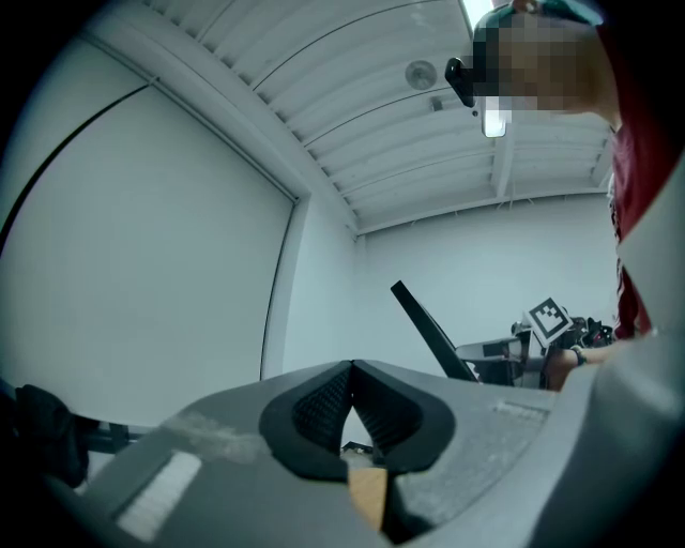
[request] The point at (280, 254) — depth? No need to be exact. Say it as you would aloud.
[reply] one hundred twenty-nine centimetres
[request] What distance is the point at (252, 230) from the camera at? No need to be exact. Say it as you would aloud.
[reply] one hundred eight centimetres
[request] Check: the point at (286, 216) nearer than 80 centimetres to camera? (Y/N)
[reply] N
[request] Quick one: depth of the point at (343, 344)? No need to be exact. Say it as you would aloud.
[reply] one hundred forty-nine centimetres
